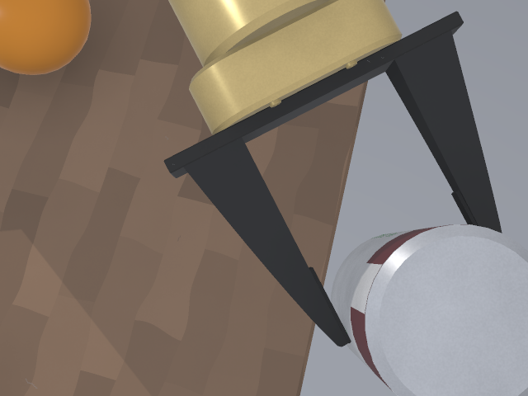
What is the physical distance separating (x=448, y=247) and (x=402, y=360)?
4.0cm

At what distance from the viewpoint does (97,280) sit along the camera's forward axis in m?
0.42

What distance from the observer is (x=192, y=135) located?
1.505 ft

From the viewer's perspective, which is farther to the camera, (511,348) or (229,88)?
(229,88)

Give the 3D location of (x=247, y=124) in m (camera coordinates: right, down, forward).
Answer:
(-0.007, -0.030, 0.312)

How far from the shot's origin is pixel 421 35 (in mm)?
315

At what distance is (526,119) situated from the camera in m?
1.33

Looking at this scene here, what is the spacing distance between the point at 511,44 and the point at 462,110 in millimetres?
1153

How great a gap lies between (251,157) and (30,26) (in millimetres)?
180

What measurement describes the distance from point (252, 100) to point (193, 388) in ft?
0.56

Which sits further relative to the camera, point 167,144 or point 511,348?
point 167,144

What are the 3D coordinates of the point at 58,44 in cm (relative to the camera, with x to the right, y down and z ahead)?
(-11.4, -8.5, 43.4)

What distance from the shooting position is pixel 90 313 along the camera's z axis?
1.361 ft

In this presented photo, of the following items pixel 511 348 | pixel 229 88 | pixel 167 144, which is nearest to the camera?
pixel 511 348

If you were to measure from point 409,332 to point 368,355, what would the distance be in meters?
0.02

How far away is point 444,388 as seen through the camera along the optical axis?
25.7 centimetres

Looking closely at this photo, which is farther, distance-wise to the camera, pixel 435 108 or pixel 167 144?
pixel 167 144

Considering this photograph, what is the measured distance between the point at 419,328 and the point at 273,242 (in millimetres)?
77

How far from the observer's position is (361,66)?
314 millimetres

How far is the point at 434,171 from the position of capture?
128.3cm

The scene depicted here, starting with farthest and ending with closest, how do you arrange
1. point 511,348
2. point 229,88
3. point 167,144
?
point 167,144 > point 229,88 > point 511,348

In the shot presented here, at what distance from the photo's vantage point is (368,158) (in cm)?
128.9

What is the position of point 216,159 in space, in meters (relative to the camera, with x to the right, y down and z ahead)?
(-0.019, -0.015, 0.311)
